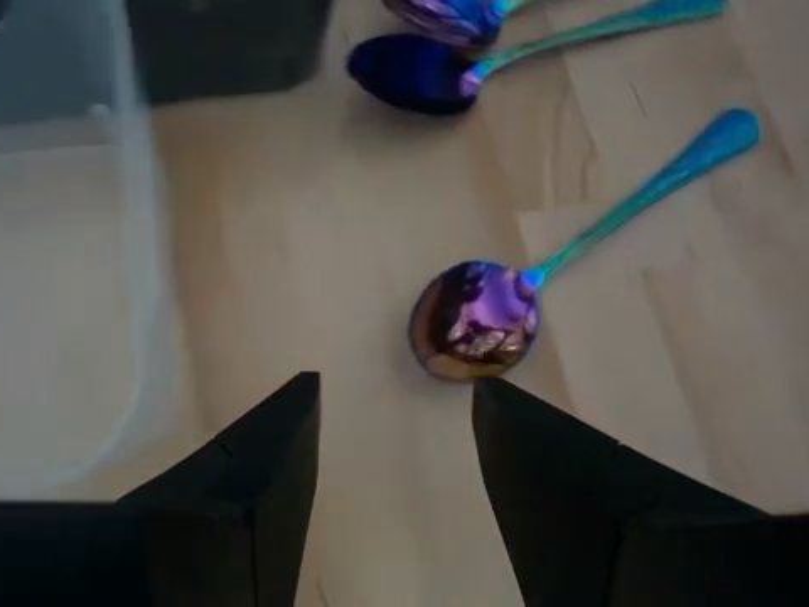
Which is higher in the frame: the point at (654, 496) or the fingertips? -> The fingertips.
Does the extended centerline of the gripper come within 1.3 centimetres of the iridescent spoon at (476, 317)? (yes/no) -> No.
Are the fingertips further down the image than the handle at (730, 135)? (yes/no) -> Yes.
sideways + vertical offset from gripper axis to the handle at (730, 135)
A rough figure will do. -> 16 centimetres to the right, then 5 centimetres up.
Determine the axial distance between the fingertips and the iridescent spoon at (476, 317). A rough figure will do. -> 7 centimetres.
